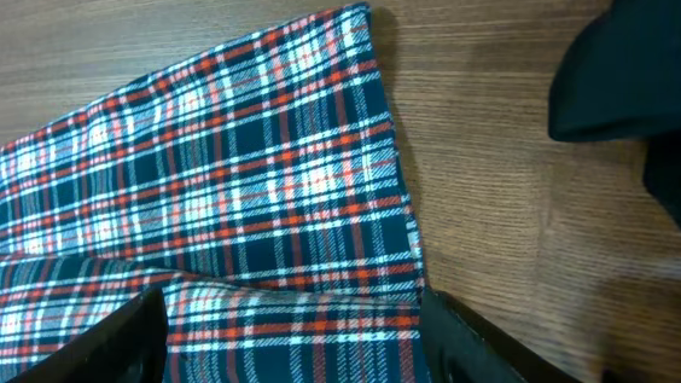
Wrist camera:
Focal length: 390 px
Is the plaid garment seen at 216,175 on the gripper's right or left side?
Left.

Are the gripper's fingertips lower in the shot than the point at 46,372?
No.

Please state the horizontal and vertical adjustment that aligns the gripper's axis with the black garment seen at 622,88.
Right: 0.099 m and up: 0.042 m.

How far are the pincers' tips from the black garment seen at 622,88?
0.118 m.

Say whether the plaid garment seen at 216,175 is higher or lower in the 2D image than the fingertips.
Higher.

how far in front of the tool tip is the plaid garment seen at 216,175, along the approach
0.159 m.

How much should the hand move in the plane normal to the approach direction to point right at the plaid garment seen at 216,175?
Left: 0.057 m and down: 0.043 m.

